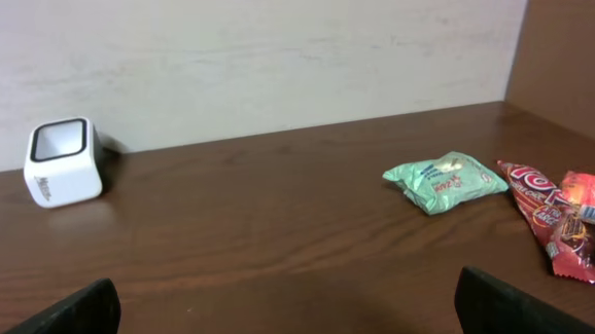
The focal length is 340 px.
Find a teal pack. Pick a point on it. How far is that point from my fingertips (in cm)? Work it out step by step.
Where the fingertips would meet: at (278, 305), depth ~ 9.5 cm
Teal pack: at (443, 182), depth ~ 38.8 cm
Forward = object depth - fingertip depth = 38.8 - 9.5 = 29.3 cm
Right of the fingertips ~ 19.1 cm
Down from the fingertips ~ -3.5 cm
Total distance = sqrt(forward**2 + right**2 + down**2) = sqrt(29.3**2 + 19.1**2 + (-3.5)**2) = 35.2 cm
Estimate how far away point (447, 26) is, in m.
0.571
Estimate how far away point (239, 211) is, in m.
0.421
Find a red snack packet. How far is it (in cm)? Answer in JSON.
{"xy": [568, 240], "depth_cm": 30.2}
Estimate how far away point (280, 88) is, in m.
0.580
